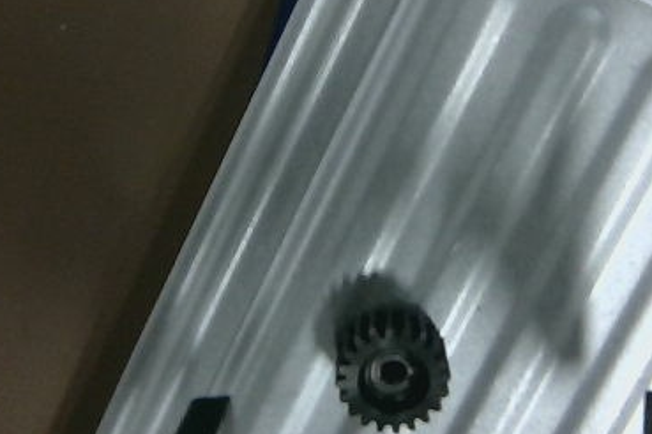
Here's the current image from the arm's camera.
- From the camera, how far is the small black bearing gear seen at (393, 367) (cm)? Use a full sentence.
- In this image, the depth of the small black bearing gear seen at (393, 367) is roughly 16.3 cm.
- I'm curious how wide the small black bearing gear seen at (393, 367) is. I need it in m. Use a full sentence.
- The real width of the small black bearing gear seen at (393, 367) is roughly 0.022 m.
